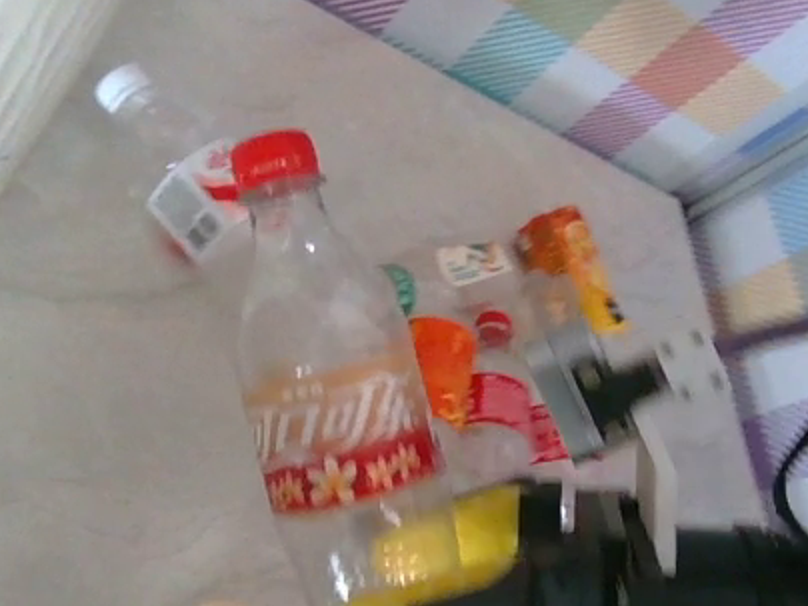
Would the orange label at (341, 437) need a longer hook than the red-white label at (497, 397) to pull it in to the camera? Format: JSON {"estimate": "no"}
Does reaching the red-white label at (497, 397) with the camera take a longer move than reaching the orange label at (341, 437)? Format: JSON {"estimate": "yes"}
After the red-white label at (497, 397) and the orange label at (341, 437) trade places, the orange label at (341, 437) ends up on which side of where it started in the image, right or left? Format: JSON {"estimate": "right"}
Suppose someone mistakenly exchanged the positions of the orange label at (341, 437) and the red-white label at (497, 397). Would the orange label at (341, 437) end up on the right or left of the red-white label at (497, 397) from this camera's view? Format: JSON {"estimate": "right"}
